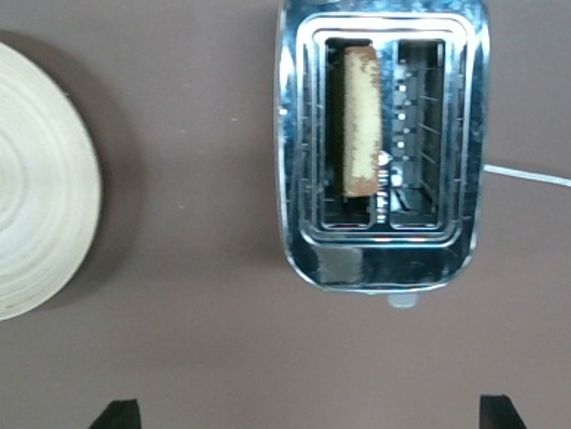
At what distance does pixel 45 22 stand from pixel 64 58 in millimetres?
38

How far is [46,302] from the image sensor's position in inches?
26.16

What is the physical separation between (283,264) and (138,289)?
16.2 centimetres

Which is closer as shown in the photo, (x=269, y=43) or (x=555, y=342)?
(x=269, y=43)

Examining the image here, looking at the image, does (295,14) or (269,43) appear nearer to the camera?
(295,14)

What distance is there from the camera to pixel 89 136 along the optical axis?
2.027 ft

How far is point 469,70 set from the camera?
0.399 metres

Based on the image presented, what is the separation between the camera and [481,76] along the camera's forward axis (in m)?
0.400

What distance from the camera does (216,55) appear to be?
1.918ft

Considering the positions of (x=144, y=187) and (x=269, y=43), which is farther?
(x=144, y=187)

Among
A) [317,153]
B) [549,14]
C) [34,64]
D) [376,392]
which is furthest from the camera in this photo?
[376,392]

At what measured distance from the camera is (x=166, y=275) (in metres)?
0.644

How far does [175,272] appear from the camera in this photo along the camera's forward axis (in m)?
0.643

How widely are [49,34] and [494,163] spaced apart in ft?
1.553

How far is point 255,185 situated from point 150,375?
25.1 centimetres

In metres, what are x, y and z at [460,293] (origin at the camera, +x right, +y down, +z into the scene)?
(0.194, 0.087, 0.618)

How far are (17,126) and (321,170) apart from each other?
34.6 cm

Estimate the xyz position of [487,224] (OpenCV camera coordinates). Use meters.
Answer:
(0.217, 0.010, 0.597)

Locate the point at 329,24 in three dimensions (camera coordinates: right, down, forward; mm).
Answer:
(31, -133, 397)

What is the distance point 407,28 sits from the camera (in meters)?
0.393

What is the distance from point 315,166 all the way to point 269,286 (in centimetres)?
24.2

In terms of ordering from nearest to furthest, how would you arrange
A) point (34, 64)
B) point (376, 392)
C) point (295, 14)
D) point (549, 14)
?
point (295, 14), point (549, 14), point (34, 64), point (376, 392)

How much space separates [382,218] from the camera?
1.412ft
